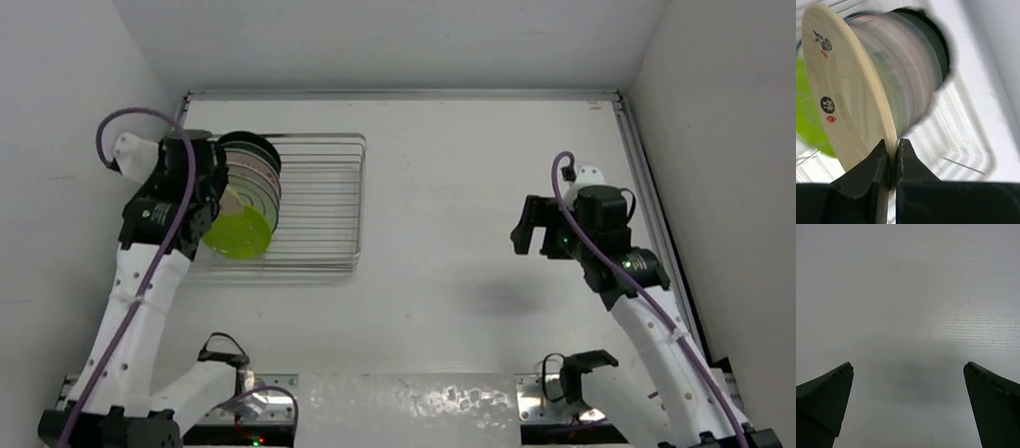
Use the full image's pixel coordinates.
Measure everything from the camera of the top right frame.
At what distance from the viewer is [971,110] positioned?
576 mm

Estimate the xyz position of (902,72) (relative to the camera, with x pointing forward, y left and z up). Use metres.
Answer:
(0.273, 0.007, 0.046)

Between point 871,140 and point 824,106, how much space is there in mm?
70

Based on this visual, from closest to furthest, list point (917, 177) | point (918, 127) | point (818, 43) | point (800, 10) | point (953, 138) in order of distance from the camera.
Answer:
point (917, 177) < point (818, 43) < point (800, 10) < point (918, 127) < point (953, 138)

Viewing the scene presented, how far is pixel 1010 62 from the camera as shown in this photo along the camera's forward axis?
616 millimetres

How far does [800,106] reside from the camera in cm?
30.6

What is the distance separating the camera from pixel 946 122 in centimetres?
53.0

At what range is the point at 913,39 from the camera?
0.932 ft

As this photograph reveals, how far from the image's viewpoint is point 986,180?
23.81 inches

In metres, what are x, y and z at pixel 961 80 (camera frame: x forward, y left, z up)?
(0.560, -0.129, 0.075)

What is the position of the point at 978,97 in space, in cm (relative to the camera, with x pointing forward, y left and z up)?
(59.5, -18.1, 3.7)

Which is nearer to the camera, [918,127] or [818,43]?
[818,43]

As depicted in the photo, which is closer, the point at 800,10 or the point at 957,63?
the point at 800,10

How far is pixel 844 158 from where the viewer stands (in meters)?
0.230

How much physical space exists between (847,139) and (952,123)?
14.22 inches

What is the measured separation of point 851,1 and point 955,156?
392mm

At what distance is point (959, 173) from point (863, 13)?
41.5 centimetres

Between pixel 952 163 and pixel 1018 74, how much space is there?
0.992 feet

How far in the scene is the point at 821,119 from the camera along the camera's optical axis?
9.16 inches

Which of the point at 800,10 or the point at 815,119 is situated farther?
the point at 800,10

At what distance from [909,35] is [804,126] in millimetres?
193

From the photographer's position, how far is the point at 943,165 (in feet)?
1.709

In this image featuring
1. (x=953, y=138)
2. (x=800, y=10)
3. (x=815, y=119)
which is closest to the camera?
(x=815, y=119)
